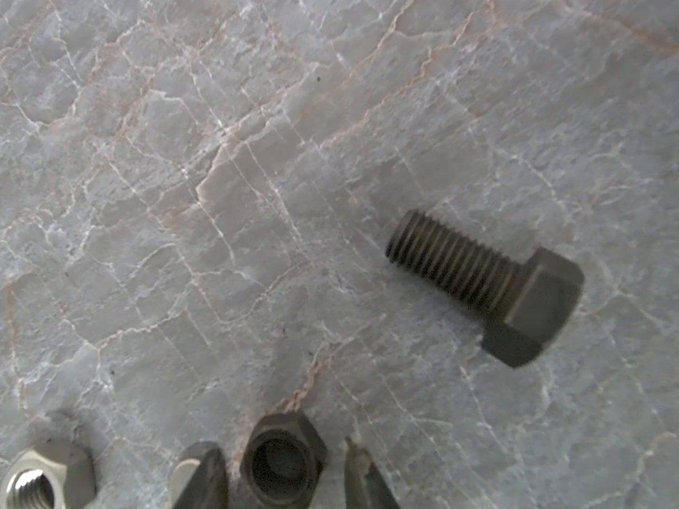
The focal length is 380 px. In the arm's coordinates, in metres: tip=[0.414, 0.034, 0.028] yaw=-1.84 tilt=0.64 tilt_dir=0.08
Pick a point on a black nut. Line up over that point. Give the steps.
Black nut: at (285, 466)
Where the gripper would land: (289, 455)
Gap right in the image ≈ -0.001 m
Gap up in the image ≈ -0.002 m
Image right, in the arm's axes = (cos(yaw), sin(yaw)) = (cos(-1.84), sin(-1.84)) = (-0.266, -0.964)
Image up, in the arm's axes = (-sin(yaw), cos(yaw)) = (0.964, -0.266)
Move = gap right · image right + gap up · image up = -0.001 · (-0.266, -0.964) + (-0.002) · (0.964, -0.266) = (-0.002, 0.001) m
Target = tip + move = (0.414, 0.034) + (-0.002, 0.001) = (0.412, 0.035) m
Length of the move = √((-0.002)² + 0.001²) = 0.002 m
Lined up before the move (within 0.02 m)? 0.002 < 0.02, so yes
